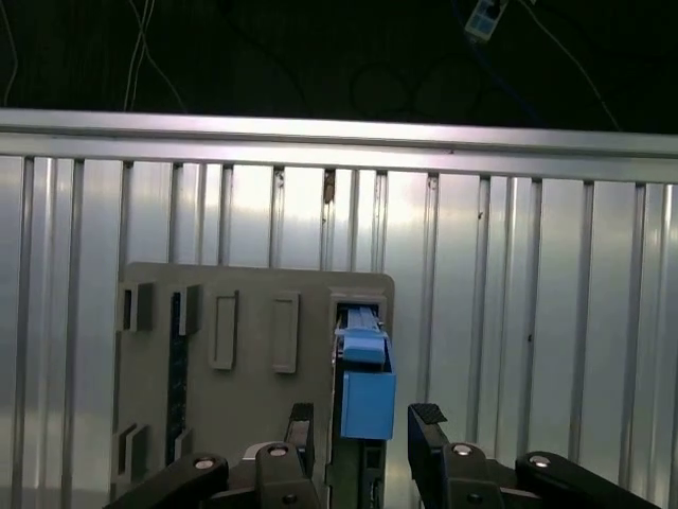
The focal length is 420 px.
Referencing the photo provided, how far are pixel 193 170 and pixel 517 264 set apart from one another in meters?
0.263

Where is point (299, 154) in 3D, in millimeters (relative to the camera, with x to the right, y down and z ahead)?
(-29, -82, 327)

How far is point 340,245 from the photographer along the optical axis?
12.88 inches

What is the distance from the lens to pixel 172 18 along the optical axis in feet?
3.828

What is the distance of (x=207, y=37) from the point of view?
1164 millimetres

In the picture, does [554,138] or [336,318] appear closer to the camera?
[336,318]

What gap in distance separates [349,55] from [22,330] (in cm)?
106.4

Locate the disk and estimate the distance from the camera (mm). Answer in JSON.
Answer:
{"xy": [366, 398], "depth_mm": 166}

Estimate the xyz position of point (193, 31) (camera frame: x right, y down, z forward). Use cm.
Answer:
(-40.0, -63.7, 116.5)

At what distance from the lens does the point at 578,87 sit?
3.759 feet

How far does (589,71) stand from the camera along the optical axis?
1.145m

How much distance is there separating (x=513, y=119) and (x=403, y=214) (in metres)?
0.994

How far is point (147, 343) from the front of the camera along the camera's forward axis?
32.2 centimetres

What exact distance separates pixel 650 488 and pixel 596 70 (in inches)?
46.37

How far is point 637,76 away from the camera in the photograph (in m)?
1.147

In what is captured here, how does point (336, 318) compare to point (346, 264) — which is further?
point (346, 264)

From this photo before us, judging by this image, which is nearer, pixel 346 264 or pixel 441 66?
pixel 346 264

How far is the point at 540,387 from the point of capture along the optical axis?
32.4 centimetres
